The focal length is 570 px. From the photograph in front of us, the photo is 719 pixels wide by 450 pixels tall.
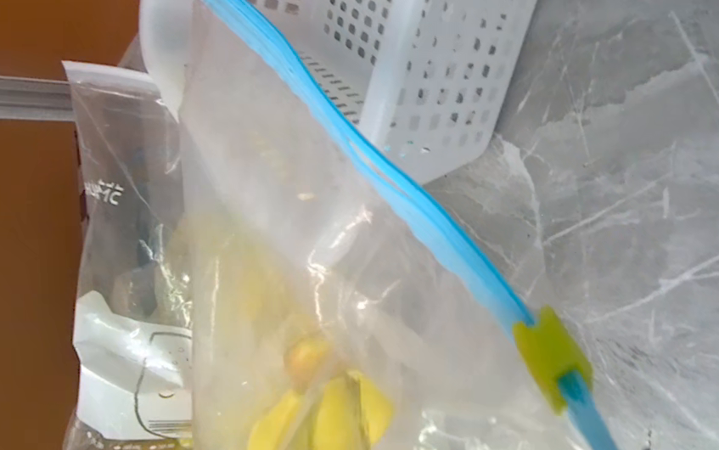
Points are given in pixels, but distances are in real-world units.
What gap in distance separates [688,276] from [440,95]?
4.67 inches

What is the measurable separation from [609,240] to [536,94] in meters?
0.075

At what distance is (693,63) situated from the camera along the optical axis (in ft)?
0.643

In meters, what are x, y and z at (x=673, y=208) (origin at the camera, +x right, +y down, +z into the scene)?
(0.125, -0.006, 0.208)

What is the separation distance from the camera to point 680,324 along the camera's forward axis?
210mm

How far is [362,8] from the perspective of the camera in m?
0.363

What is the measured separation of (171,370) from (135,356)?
0.80 inches

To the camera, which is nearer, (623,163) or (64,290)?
(623,163)

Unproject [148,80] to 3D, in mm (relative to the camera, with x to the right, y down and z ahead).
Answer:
(-126, -86, 386)

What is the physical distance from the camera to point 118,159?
37.9 cm

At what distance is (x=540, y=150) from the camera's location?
26.2 centimetres

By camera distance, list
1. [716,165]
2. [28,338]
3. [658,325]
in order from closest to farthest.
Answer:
[716,165] → [658,325] → [28,338]

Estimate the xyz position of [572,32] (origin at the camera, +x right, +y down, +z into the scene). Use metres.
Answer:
(0.097, -0.083, 0.242)

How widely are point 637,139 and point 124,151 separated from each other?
29.9 centimetres

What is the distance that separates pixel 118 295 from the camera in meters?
0.362

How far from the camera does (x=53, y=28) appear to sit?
0.789 meters

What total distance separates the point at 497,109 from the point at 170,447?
27.7 centimetres

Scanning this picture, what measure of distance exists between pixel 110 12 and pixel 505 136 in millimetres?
650

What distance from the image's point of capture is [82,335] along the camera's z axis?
35.6cm

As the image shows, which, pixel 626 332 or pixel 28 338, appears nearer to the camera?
pixel 626 332

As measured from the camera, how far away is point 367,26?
36.1 cm

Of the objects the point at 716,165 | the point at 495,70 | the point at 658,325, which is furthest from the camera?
the point at 495,70

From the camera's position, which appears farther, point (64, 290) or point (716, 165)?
point (64, 290)
